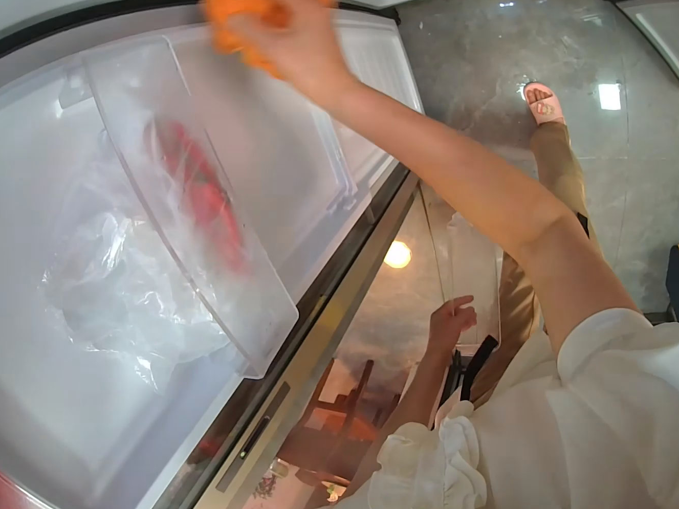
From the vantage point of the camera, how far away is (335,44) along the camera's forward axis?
22.0 cm

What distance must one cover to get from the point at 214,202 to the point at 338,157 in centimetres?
30.2

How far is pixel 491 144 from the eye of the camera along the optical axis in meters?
0.946

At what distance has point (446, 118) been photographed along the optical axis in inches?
37.23

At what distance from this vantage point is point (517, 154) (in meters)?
0.948

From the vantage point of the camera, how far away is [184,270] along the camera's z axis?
17.6 cm

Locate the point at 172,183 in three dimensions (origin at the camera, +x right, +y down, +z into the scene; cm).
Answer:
(-10.5, -4.4, 17.3)

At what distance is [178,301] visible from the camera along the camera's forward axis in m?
0.182

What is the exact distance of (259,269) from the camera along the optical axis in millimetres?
238

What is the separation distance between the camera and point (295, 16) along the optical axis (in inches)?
7.98

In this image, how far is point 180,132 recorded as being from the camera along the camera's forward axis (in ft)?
0.579

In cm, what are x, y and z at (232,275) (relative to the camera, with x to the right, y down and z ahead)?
(-7.7, 1.5, 21.7)

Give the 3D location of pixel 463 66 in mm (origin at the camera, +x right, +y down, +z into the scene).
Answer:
(401, -609, 823)
